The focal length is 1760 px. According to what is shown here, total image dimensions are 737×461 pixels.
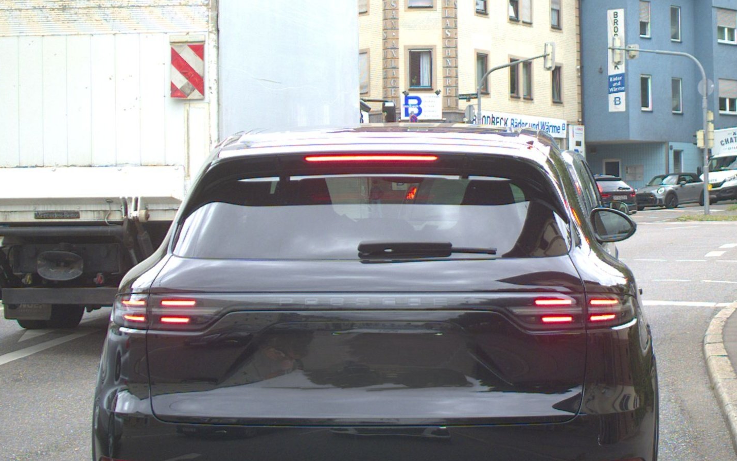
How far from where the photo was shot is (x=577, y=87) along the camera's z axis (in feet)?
252

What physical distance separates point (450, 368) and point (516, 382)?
0.22 m

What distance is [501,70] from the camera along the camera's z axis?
71275 mm

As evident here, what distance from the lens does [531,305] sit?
5611 mm

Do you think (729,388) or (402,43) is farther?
(402,43)

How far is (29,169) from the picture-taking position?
13428mm

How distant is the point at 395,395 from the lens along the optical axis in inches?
218

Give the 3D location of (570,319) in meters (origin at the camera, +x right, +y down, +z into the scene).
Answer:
(0.65, 0.28, 5.64)

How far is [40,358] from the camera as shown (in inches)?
537

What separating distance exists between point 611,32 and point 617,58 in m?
1.22

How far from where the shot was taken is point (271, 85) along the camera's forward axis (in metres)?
14.2

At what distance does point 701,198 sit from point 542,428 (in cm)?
6643

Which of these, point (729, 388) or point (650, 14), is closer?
point (729, 388)

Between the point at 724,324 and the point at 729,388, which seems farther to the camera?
the point at 724,324

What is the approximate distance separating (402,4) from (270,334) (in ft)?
209

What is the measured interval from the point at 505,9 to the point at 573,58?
244 inches

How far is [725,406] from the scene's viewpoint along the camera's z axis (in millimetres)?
10826

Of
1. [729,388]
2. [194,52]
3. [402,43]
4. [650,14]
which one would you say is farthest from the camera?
[650,14]

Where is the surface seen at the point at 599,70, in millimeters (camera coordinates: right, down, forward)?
(10330, -7067, 78359)

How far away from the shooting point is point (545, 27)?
244 ft

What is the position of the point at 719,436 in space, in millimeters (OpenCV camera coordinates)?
(1896, 1103, 9514)

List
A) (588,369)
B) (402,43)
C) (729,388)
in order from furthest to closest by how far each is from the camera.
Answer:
(402,43) → (729,388) → (588,369)

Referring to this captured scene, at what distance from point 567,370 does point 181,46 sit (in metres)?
8.11
